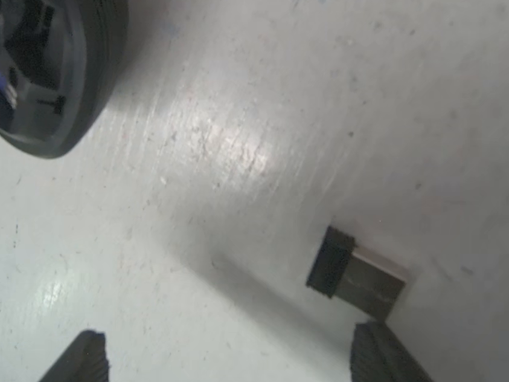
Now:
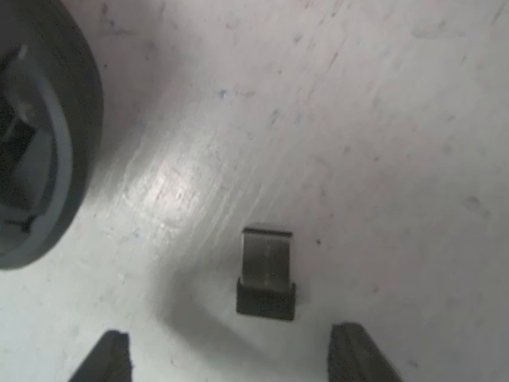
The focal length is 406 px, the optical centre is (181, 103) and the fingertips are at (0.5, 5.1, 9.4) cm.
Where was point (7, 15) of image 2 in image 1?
out of view
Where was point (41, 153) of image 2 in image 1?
[59, 31]
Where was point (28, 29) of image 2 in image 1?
out of view
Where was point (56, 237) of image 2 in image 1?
[87, 123]
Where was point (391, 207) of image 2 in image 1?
[433, 87]
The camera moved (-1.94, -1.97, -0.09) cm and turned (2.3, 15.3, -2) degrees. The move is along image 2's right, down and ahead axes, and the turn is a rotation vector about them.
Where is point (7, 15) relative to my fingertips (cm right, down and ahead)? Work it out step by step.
In image 1: out of view, so can't triangulate
Depth by eye: about 7.7 cm
Right of the camera = (x - centre x) * depth / focal length = (7 - 181) * 7.7 / 406 = -3.3 cm
Down from the camera = (y - centre y) * depth / focal length = (15 - 103) * 7.7 / 406 = -1.7 cm
From the fingertips = (right, down, depth) - fingertips = (-3.3, -1.7, 7.7) - (0.5, 5.1, 9.4) = (-3.8, -6.8, -1.7) cm
Between the fingers? no
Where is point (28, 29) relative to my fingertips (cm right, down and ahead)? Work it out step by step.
In image 1: out of view, so can't triangulate
Depth by eye: about 7.8 cm
Right of the camera = (x - centre x) * depth / focal length = (28 - 181) * 7.8 / 406 = -2.9 cm
Down from the camera = (y - centre y) * depth / focal length = (29 - 103) * 7.8 / 406 = -1.4 cm
From the fingertips = (right, down, depth) - fingertips = (-2.9, -1.4, 7.8) - (0.5, 5.1, 9.4) = (-3.4, -6.5, -1.6) cm
Between the fingers? no
